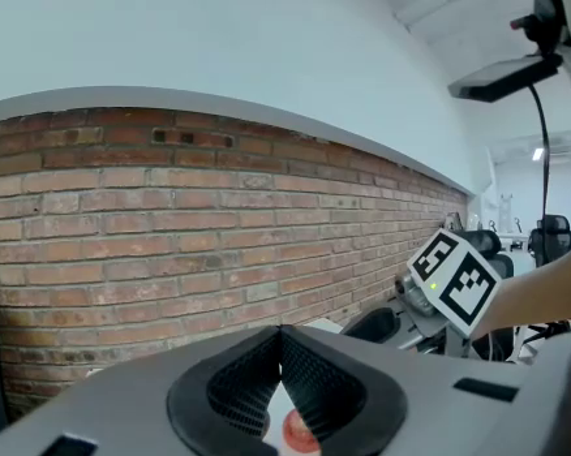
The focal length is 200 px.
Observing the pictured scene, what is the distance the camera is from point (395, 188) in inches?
39.89

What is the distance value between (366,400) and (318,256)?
685 millimetres

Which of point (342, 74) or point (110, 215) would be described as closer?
point (110, 215)

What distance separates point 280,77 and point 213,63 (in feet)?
0.619

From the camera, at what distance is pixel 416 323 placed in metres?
0.165

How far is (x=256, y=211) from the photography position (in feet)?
1.967

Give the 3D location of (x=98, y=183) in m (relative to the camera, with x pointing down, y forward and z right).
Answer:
(-0.119, 0.376, -0.469)

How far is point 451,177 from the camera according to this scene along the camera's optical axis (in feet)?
4.112

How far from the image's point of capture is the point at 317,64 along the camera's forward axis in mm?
549

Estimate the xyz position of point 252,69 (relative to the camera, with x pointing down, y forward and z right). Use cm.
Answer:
(-41.5, 43.4, -8.3)

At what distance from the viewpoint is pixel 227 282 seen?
1.813 ft

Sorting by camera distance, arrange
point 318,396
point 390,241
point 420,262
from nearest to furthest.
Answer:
point 318,396 → point 420,262 → point 390,241

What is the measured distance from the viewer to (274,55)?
1.529 feet

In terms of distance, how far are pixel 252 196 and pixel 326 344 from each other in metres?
0.546

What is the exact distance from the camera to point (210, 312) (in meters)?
0.524

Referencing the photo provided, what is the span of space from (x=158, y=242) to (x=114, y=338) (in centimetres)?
29.9

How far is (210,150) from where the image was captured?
0.527m

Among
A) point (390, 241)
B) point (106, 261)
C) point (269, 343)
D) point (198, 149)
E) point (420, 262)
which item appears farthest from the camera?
point (390, 241)

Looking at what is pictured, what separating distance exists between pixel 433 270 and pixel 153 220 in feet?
1.862

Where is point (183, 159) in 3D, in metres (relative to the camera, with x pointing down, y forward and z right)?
(-0.190, 0.489, -0.278)

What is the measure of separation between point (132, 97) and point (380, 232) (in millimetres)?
1061

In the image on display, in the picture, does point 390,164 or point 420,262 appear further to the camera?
point 390,164
